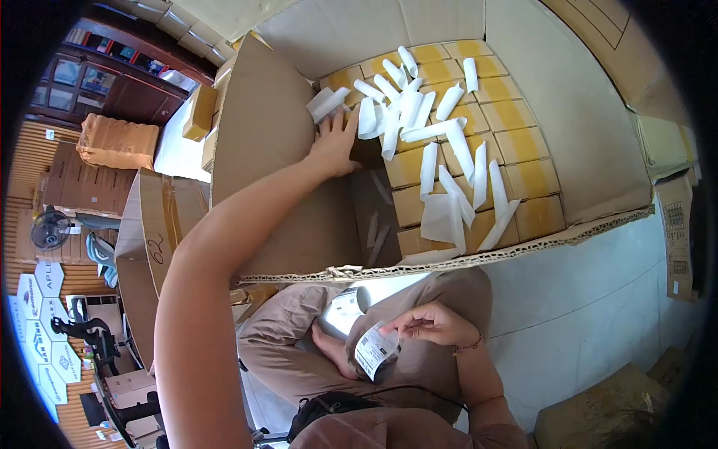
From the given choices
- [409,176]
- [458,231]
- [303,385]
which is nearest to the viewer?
[458,231]

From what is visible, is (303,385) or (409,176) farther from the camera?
(303,385)

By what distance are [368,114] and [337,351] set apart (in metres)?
0.57

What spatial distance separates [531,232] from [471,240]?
11.2cm

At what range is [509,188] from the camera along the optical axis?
31.0 centimetres

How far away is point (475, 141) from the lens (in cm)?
32.9

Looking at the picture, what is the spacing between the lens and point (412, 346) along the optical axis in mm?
431

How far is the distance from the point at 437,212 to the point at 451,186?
47 mm

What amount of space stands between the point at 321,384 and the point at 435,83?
28.60 inches

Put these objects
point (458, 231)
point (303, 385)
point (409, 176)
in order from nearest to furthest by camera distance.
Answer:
point (458, 231) < point (409, 176) < point (303, 385)

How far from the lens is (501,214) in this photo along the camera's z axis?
28.8cm

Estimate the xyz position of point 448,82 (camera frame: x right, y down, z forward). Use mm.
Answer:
(183, -303, 350)

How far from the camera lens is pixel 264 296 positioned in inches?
21.95

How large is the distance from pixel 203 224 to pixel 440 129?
36.4 centimetres

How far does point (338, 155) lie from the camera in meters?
0.34

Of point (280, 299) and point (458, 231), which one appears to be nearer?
point (458, 231)

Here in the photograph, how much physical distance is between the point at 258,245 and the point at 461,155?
317 millimetres

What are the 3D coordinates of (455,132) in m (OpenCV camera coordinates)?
(0.162, -0.171, 0.321)

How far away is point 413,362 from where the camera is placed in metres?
0.42

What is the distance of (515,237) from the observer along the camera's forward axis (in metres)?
0.30

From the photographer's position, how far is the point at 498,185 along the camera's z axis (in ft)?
0.96

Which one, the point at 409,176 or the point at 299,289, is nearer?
the point at 409,176

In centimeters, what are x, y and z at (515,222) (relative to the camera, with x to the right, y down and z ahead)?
(25.6, -2.4, 30.5)
